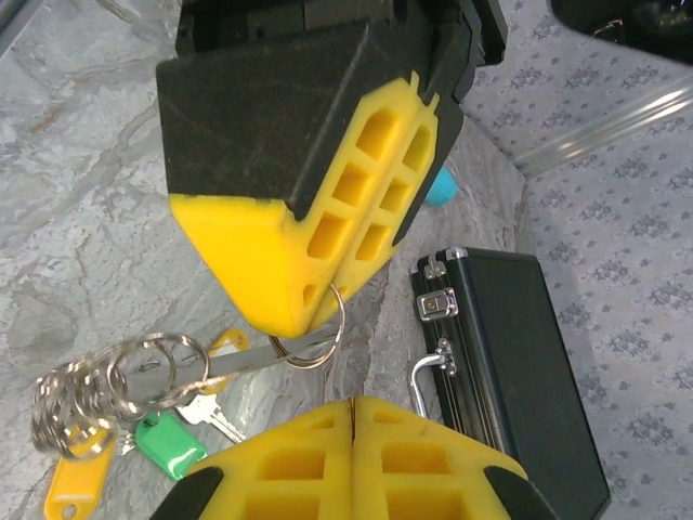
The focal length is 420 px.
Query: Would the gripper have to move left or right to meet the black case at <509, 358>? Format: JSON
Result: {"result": "right"}
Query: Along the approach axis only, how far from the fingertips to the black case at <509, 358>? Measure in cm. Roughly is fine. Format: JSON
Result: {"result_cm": 25}
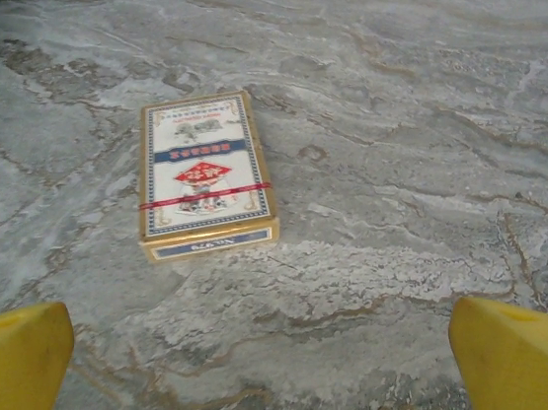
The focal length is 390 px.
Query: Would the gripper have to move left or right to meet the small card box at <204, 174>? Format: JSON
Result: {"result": "left"}
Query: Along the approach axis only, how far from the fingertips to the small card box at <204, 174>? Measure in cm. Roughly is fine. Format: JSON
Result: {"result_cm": 9}
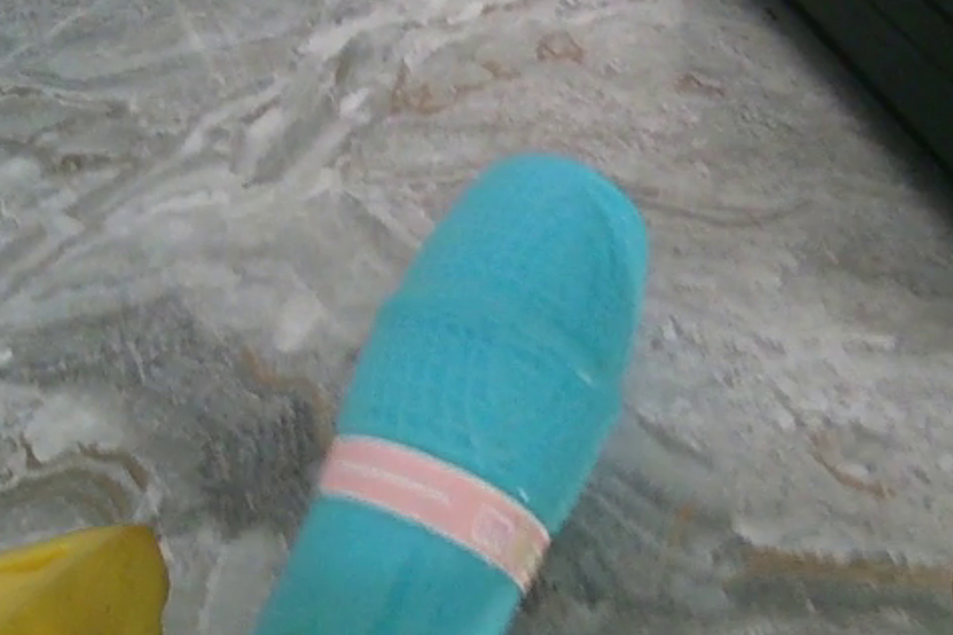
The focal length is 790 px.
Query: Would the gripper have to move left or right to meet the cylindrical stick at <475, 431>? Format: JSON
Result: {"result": "left"}
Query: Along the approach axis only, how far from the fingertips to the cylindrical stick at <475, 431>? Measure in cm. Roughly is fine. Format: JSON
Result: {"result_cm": 2}
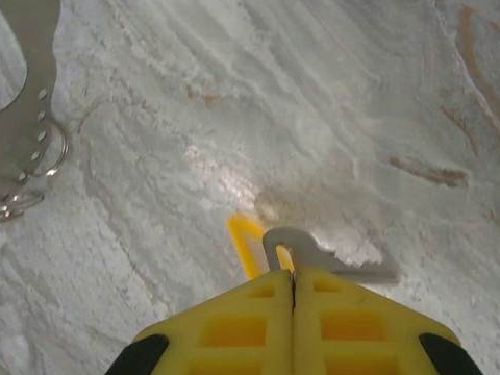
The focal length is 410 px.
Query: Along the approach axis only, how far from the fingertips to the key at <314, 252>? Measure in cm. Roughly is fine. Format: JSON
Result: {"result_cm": 4}
